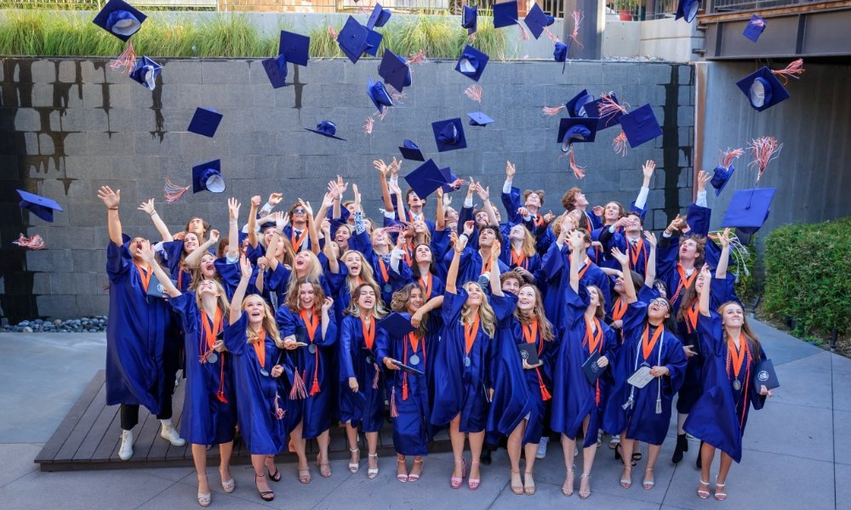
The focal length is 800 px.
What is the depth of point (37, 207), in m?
6.094
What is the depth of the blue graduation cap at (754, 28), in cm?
829.7
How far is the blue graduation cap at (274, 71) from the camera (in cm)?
788.3
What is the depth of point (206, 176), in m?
6.973
